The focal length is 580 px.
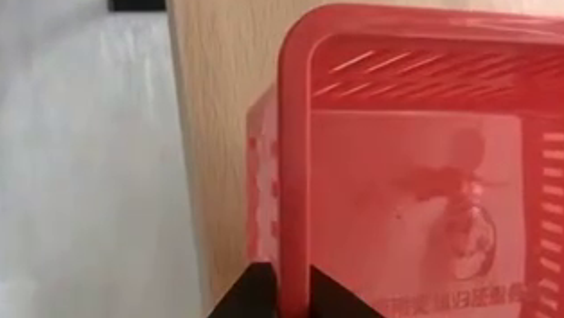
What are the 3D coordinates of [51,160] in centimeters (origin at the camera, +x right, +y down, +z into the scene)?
(-11.6, 0.1, 28.6)

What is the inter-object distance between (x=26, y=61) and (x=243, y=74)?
0.168 metres

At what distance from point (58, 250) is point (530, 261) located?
0.208 metres

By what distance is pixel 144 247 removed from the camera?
0.961 ft

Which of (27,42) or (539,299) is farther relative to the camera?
(27,42)

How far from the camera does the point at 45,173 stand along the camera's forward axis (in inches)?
11.19

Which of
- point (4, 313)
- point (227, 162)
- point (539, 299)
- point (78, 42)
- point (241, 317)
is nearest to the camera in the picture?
point (241, 317)

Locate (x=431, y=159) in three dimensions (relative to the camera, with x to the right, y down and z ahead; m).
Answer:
(0.045, 0.000, 0.183)

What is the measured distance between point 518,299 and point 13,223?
222mm

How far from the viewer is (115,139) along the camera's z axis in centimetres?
30.0

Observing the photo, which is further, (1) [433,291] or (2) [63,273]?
(2) [63,273]

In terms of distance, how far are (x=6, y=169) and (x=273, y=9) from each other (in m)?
0.170

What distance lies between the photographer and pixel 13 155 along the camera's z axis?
0.281 metres

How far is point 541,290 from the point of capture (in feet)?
0.637

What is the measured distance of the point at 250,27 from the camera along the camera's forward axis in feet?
0.592

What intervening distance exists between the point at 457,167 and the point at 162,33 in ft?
0.638

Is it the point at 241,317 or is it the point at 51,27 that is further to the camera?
the point at 51,27

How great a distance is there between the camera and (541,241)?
0.195 m

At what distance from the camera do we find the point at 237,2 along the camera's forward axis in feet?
0.593

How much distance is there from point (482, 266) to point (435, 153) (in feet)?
0.130

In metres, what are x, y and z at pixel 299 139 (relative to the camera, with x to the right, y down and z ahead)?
(0.002, -0.003, 0.085)

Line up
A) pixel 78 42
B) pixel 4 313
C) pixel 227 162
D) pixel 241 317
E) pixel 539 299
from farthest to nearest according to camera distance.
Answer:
pixel 78 42, pixel 4 313, pixel 539 299, pixel 227 162, pixel 241 317

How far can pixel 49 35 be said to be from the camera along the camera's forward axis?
0.984 ft
